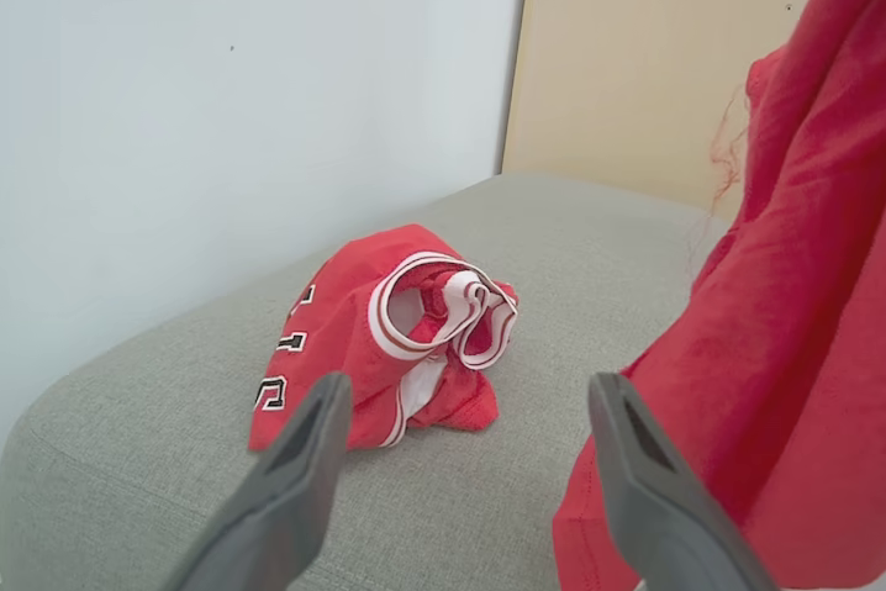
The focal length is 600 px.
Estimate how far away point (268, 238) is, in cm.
80.6
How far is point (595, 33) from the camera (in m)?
1.25
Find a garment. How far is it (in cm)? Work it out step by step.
Position in the image: (400, 316)
Edges: (279, 338), (510, 335)
Size in the image = √((510 - 279)² + (338 - 335)²) = 231 px
Real size ≈ 15.4 cm
Depth = focal length × real size / size in the image = 600 × 15.4 / 231 = 40.0 cm
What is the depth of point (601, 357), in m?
0.54
